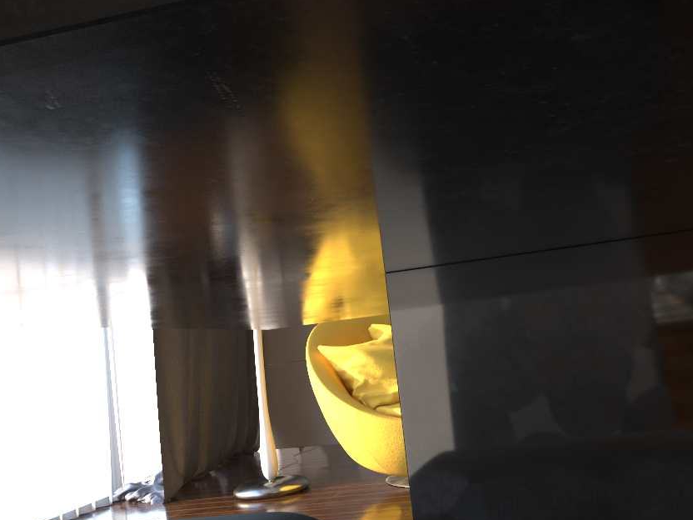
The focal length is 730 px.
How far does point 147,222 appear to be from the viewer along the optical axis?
0.32 metres

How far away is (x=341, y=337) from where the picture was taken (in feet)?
13.4

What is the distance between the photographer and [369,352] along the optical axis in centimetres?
369

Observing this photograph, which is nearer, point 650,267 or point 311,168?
point 311,168

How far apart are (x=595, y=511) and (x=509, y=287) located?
18 centimetres

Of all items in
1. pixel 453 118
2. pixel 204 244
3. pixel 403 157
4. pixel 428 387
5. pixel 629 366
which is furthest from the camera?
pixel 428 387

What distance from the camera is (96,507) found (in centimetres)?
428

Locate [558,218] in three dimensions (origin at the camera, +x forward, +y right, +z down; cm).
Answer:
(41, 12, -2)

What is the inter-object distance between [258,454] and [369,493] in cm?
253

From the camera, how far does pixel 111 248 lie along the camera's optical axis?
368 mm

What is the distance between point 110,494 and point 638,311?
14.0ft

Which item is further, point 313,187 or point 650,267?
point 650,267

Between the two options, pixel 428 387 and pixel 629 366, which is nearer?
pixel 629 366

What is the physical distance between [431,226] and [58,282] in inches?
8.9

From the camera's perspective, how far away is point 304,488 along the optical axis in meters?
3.93

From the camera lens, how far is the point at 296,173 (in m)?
0.26

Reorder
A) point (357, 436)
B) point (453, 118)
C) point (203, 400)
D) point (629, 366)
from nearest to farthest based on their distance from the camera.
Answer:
point (453, 118) < point (629, 366) < point (357, 436) < point (203, 400)

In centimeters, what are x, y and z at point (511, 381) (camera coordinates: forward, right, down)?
(56, 13, 9)

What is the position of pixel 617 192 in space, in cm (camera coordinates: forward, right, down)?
(35, 13, -3)

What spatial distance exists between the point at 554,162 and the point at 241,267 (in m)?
0.25

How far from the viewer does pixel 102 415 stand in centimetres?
435

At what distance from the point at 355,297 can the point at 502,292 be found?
255 mm

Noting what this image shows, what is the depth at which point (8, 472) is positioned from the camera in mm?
3540
